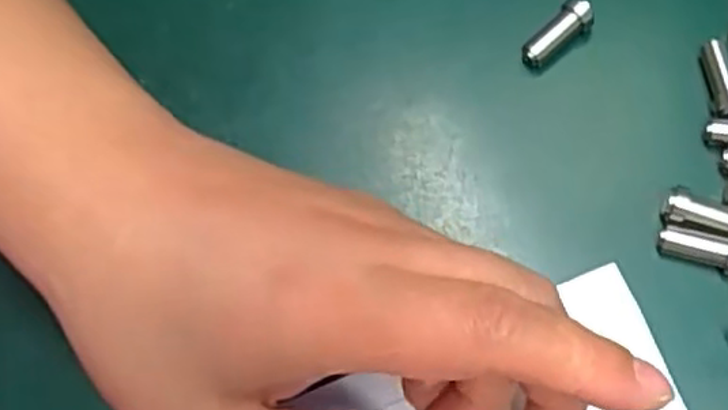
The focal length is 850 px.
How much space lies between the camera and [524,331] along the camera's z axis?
0.178m

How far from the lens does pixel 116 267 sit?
205 mm

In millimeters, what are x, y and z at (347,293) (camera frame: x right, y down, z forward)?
(-2, 19, 186)

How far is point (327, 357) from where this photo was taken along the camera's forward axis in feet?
0.614

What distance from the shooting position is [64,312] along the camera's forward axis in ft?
0.696

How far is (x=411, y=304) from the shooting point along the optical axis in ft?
0.599

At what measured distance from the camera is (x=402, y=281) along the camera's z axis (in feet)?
0.614

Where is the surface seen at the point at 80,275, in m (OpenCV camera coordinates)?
(-0.061, 0.015, 0.209)

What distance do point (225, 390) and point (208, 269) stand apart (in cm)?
2.6

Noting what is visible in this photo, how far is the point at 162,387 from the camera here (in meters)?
0.204

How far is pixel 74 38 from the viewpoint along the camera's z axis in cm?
24.7

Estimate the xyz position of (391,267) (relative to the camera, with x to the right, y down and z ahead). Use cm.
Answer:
(0.7, 1.4, 19.0)

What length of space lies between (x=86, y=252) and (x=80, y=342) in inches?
0.82

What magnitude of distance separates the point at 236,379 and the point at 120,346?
0.029m

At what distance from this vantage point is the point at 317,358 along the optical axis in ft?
0.618
